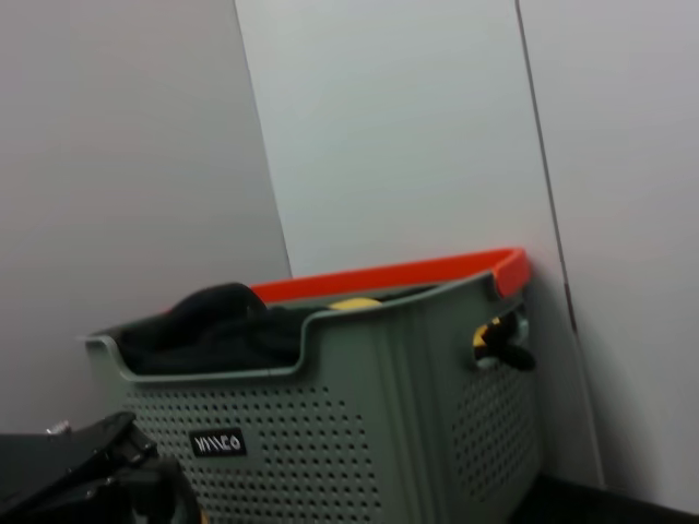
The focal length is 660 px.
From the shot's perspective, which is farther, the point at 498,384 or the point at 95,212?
the point at 95,212

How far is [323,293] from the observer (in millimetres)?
720

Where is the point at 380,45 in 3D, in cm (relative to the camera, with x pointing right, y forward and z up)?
(2.4, 68.2, 22.5)

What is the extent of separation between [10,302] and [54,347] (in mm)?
62

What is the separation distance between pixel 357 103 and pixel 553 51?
0.233 meters

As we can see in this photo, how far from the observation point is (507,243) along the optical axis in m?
0.616

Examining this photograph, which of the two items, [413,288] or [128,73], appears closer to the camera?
[413,288]

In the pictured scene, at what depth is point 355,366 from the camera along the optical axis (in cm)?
42.5

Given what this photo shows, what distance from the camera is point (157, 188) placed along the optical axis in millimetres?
753

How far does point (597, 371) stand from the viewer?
574mm

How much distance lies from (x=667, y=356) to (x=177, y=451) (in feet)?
1.291

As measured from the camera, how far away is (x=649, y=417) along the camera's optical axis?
54.9 centimetres

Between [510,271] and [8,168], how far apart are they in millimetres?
502

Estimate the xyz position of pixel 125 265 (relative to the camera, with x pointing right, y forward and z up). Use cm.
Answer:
(-25.5, 73.0, -0.2)

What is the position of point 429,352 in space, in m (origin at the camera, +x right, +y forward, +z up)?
(0.047, 0.425, -0.057)

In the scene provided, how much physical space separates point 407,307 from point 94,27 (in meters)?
0.517

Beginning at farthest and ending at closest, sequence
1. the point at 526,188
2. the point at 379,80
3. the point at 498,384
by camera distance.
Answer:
the point at 379,80
the point at 526,188
the point at 498,384

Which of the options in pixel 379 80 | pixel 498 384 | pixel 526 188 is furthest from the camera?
pixel 379 80

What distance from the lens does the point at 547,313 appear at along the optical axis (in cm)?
59.9

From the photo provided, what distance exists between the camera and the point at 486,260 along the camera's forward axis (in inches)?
24.19

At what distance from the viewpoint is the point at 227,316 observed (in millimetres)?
585

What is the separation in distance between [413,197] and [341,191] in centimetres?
11.0

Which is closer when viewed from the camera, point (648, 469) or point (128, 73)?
point (648, 469)
